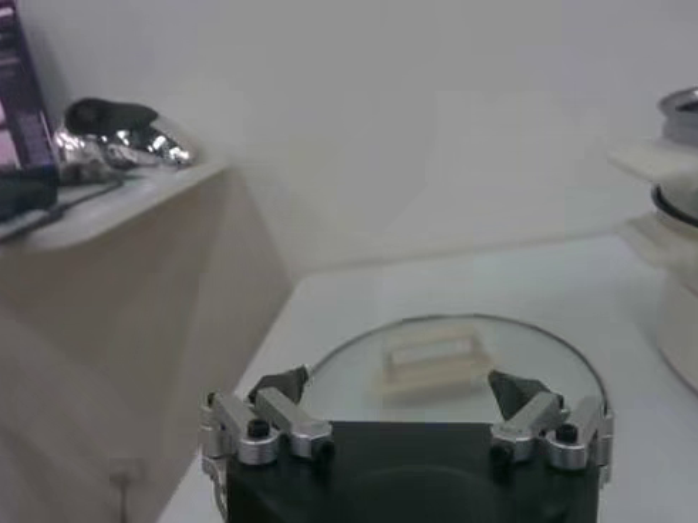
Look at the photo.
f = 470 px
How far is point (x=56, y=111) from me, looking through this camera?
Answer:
About 0.722 meters
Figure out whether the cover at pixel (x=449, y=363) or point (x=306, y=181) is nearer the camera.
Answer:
The cover at pixel (x=449, y=363)
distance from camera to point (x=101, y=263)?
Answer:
About 0.810 meters
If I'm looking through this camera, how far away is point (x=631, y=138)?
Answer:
About 0.616 meters
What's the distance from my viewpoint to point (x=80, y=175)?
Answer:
About 0.665 meters
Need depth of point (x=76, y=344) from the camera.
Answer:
About 0.880 meters
